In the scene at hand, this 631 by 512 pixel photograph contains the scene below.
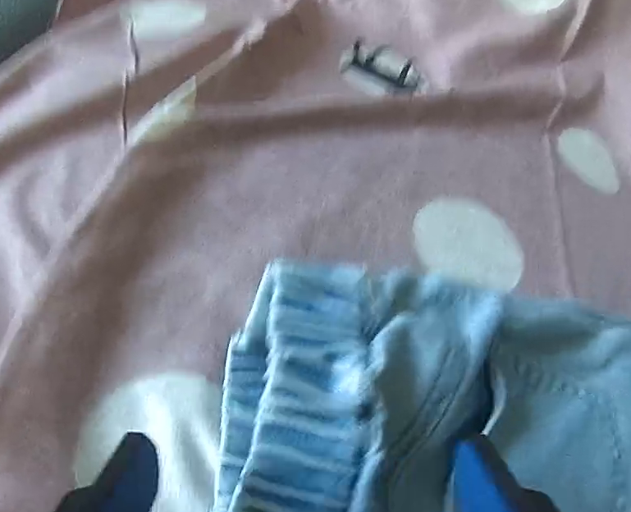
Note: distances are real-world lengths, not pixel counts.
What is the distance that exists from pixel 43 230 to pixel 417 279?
16.0 centimetres

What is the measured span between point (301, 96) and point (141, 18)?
0.514 feet

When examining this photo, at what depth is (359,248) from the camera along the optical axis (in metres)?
0.245

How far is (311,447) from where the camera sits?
0.415ft

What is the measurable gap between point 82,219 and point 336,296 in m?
0.114

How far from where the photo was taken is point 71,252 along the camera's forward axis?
182 mm

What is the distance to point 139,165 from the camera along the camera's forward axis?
22.0 cm

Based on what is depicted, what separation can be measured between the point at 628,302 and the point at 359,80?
9.35 inches

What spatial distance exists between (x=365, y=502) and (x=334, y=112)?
227mm

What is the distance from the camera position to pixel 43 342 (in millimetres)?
160

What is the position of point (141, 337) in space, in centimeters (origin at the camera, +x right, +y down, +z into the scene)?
(-6.6, 3.0, 18.2)

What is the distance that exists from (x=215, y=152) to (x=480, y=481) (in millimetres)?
205

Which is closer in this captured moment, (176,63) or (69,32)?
(176,63)

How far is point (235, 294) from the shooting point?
208 mm

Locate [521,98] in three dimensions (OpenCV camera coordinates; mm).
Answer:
(161, -128, 361)

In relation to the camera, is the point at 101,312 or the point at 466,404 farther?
the point at 101,312

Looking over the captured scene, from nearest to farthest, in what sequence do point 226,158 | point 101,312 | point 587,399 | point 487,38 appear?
1. point 101,312
2. point 587,399
3. point 226,158
4. point 487,38

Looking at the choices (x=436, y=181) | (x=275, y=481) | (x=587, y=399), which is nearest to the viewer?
(x=275, y=481)

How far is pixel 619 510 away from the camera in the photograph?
0.182 metres

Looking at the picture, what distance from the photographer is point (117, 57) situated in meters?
0.296

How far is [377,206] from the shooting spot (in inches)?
10.50

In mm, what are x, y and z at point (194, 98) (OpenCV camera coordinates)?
(-65, -86, 259)

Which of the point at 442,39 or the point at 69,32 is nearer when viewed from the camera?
the point at 69,32
